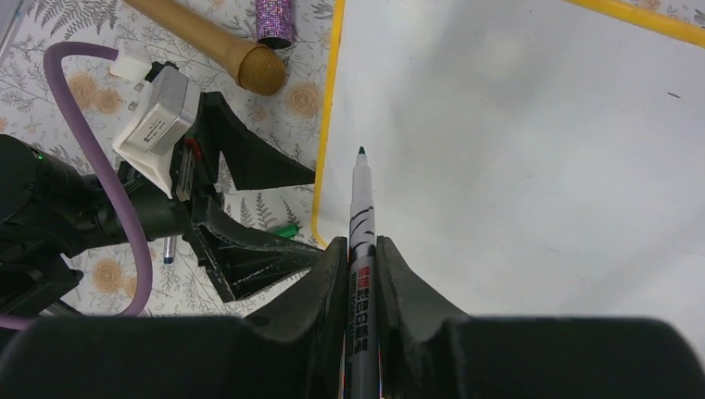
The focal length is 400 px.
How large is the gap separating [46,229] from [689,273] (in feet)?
1.27

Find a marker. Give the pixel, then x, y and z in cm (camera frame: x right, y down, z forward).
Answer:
(360, 218), at (0.3, 0.7, 14.6)

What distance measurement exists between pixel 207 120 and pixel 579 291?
31.1 cm

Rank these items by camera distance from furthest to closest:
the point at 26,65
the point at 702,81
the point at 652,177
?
the point at 26,65 → the point at 652,177 → the point at 702,81

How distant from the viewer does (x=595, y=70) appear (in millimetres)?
186

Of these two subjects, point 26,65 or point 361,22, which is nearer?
point 361,22

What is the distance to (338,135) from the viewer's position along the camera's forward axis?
0.29 m

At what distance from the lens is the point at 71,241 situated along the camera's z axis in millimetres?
269

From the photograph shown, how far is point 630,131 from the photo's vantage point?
0.20 meters

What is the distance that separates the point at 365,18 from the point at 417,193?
12.6cm

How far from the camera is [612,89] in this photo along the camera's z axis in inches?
7.38

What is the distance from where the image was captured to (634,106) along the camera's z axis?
0.617 ft

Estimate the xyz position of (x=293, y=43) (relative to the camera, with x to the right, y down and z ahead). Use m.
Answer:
(-0.064, -0.169, 0.432)

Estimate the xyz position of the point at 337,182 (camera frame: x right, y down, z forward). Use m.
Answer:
(-0.012, -0.013, 0.323)

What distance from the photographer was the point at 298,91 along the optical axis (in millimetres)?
429

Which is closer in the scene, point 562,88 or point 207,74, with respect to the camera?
point 562,88

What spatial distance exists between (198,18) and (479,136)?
33.6cm

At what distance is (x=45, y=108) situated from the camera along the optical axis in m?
0.49
